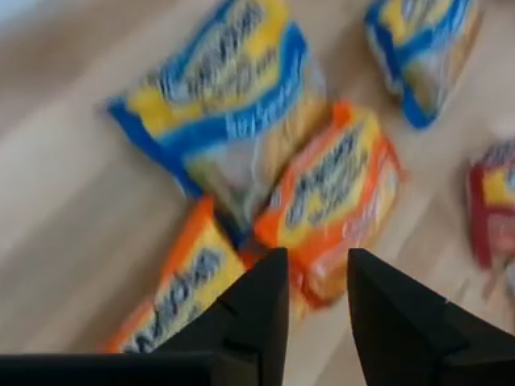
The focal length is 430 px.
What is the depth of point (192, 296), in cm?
22.8
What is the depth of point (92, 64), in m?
0.24
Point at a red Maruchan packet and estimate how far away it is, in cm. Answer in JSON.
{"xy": [509, 175], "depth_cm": 37.7}
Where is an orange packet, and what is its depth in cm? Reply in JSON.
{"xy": [322, 218], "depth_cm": 27.4}
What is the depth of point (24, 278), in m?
0.22
